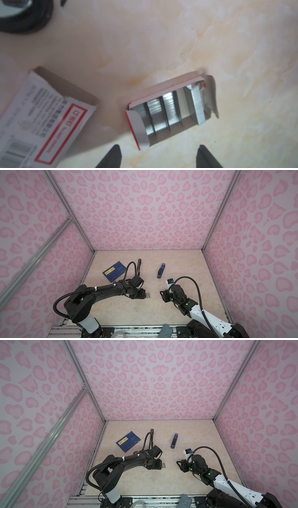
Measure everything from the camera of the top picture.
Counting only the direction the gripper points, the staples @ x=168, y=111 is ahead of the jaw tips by 2.9 cm.
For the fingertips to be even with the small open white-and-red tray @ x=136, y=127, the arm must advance 1.8 cm.
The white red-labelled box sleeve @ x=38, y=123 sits 7.6 cm from the gripper's fingertips.
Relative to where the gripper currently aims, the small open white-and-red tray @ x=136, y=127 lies 1.7 cm to the left and 0.5 cm up.
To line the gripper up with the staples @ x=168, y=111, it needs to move 1.0 cm to the right.
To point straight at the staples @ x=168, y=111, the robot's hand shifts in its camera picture up.
